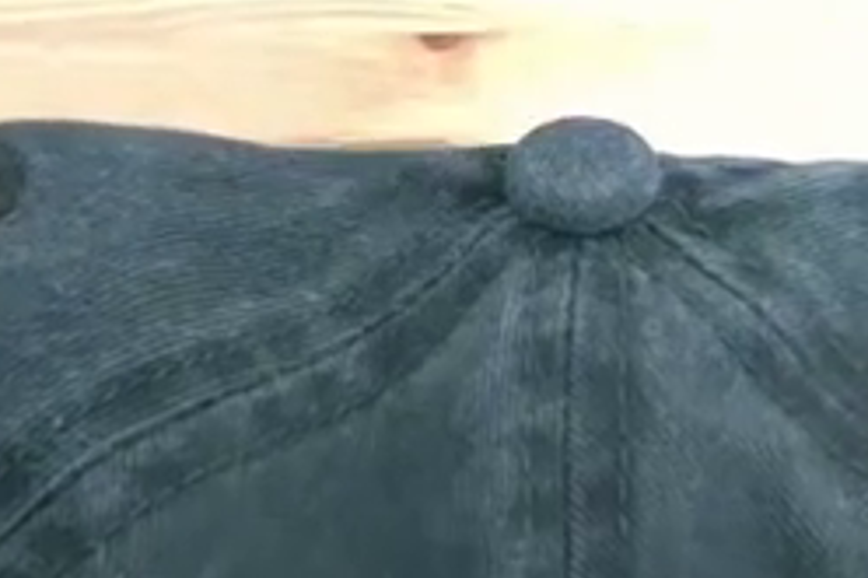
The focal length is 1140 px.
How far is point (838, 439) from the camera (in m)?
0.10
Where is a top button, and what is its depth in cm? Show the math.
Position in the image: (582, 176)
Edges: (505, 176), (659, 176)
Size in pixels = 659 − 505 = 154 px
Actual size ≈ 1.4 cm
Depth = focal length × actual size / size in pixels = 1140 × 1.4 / 154 = 10.4 cm
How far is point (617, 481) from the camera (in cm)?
9.9
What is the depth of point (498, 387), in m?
0.10
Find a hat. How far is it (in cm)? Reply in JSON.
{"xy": [187, 390], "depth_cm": 9.7}
